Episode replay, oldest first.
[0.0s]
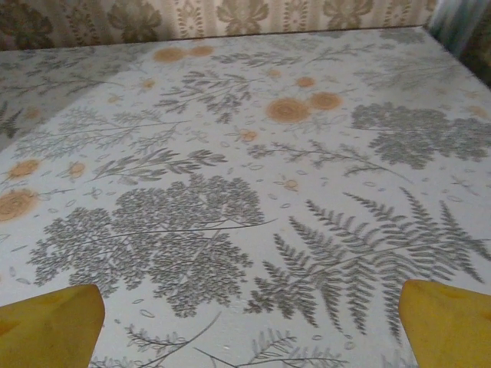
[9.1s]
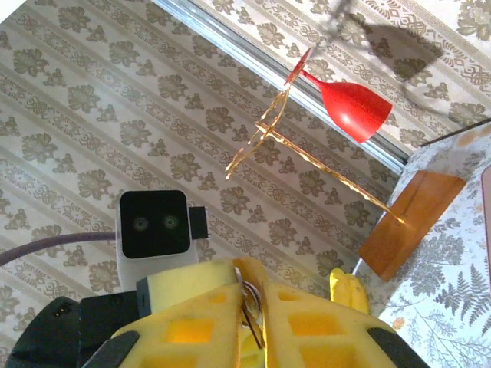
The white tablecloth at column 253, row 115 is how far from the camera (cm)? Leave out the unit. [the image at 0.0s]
28.7
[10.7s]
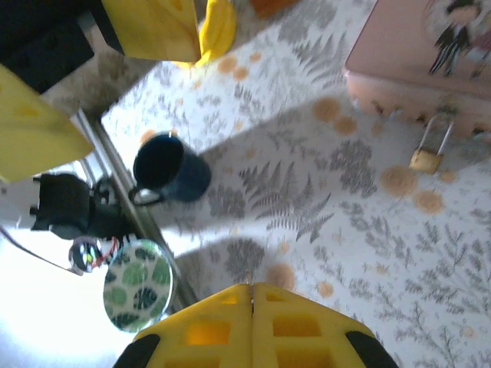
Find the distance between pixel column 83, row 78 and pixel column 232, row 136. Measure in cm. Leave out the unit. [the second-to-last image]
36.4
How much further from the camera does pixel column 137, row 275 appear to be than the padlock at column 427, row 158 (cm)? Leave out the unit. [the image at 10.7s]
10.8
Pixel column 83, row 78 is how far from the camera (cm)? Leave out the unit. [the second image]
67.9
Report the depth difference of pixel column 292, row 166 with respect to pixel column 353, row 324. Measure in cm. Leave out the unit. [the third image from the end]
7.8
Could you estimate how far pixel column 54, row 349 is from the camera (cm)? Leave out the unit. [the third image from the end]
7.2
